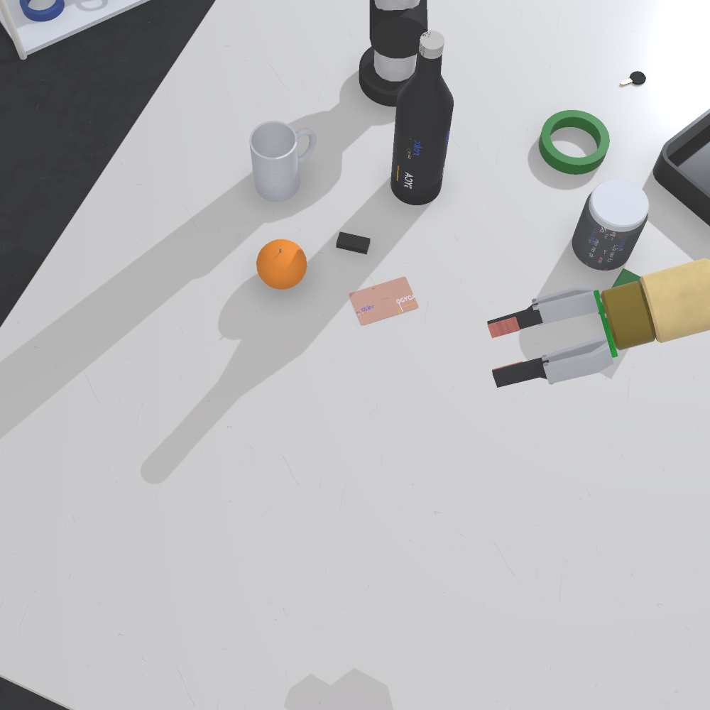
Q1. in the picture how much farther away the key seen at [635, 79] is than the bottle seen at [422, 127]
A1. 0.9 ft.

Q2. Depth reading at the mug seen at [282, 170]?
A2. Looks like 4.7 ft.

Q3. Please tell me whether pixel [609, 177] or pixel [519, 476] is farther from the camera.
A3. Farther: pixel [609, 177]

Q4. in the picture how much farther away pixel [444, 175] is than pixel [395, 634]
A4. by 1.0 ft

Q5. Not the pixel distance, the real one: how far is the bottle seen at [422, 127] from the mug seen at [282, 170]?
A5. Estimated: 0.7 ft.

